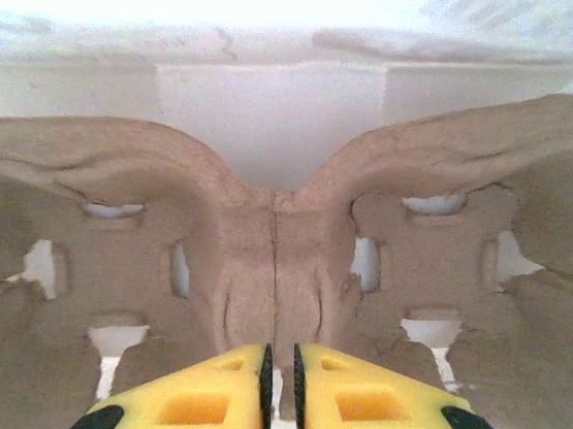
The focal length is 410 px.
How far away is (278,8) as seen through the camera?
133 millimetres

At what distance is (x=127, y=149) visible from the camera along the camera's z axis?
101 millimetres

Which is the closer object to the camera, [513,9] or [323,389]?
[323,389]

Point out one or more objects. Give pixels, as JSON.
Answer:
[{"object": "brown pulp cup carrier", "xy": [276, 259]}]

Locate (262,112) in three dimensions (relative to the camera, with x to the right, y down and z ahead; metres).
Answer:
(-0.008, -0.035, 0.141)

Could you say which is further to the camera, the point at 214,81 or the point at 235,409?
the point at 214,81

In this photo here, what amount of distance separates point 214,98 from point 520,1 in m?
0.11

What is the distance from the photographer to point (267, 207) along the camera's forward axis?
104 mm

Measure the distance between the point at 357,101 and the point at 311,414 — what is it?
0.11 metres

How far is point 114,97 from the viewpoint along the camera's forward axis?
0.14 m

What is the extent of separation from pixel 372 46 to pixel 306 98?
28 millimetres

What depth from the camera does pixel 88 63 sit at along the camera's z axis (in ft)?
0.44

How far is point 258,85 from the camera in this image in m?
0.14

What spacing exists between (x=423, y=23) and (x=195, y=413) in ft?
0.44

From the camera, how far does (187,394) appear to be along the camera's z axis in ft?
0.23

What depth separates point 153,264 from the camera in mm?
144

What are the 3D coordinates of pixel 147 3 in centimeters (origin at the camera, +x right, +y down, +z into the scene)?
(-4.6, -6.9, 13.0)
